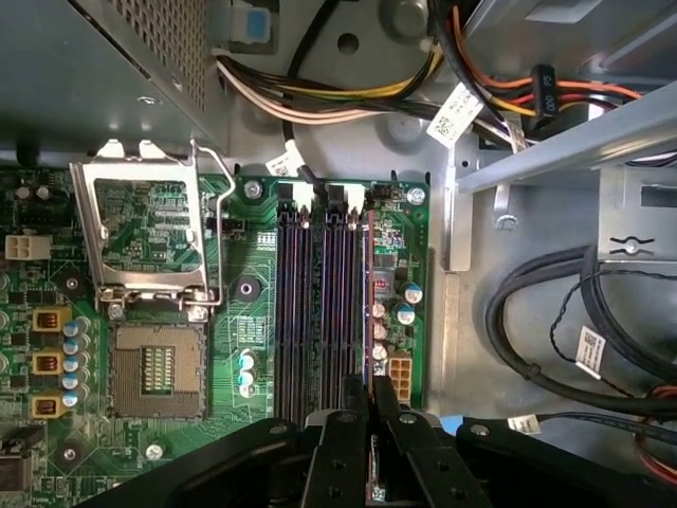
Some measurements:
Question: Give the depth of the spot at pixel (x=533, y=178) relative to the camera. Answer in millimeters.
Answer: 173 mm

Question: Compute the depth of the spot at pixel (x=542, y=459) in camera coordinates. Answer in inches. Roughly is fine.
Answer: 4 in

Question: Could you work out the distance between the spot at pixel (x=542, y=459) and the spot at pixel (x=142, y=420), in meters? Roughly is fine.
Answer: 0.16 m

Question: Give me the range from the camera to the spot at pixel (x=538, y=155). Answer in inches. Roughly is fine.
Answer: 5 in

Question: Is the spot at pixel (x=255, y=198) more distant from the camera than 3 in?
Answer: yep

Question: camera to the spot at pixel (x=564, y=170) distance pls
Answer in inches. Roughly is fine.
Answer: 6 in

